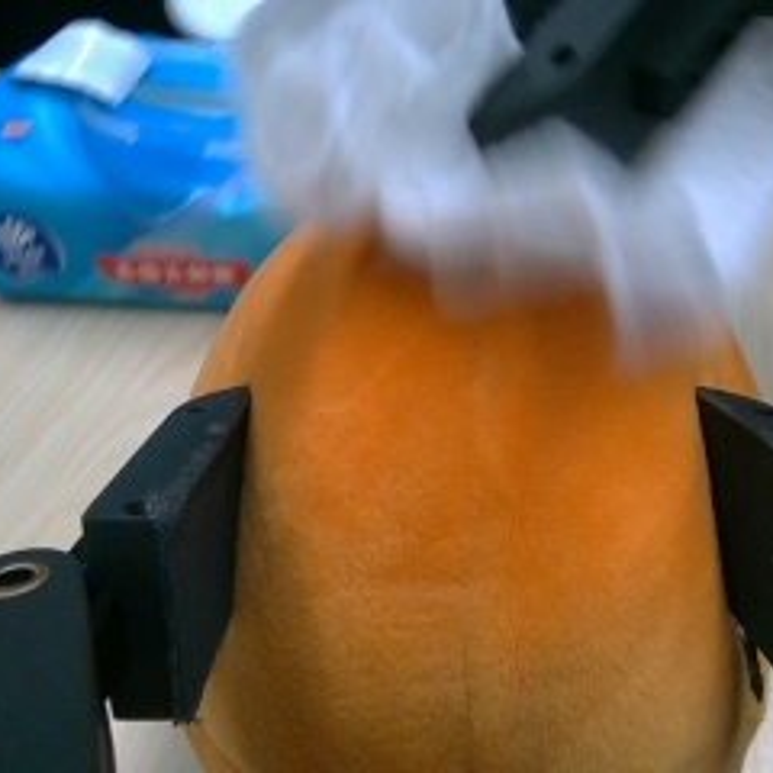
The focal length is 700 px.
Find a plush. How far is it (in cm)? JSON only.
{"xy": [481, 626], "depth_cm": 7.3}
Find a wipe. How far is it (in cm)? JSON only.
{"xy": [623, 220], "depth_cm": 8.5}
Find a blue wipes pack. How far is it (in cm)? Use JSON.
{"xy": [104, 201], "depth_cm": 24.9}
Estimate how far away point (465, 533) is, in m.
0.077
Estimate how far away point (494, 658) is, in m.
0.072
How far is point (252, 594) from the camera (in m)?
0.081
